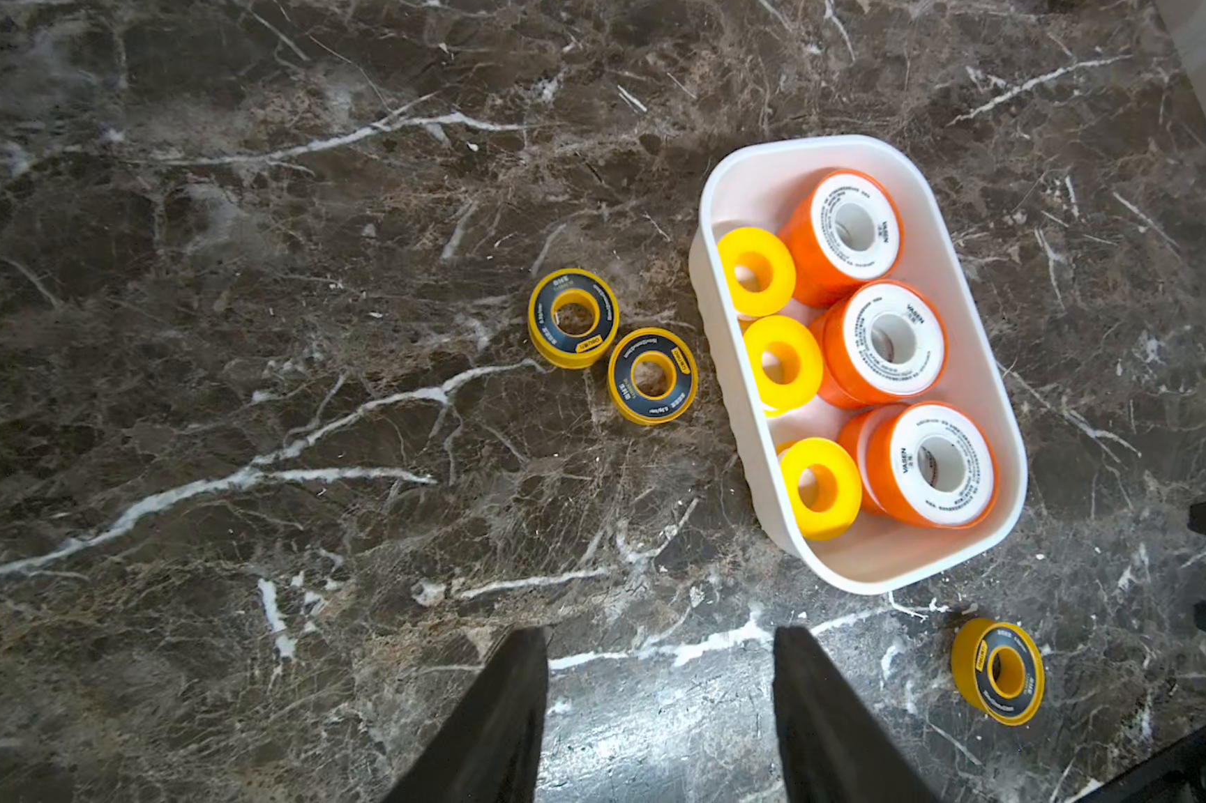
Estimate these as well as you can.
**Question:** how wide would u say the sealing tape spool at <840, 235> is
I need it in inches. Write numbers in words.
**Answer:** Three inches.

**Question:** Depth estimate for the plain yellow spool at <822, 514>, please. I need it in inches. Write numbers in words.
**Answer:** Eleven inches.

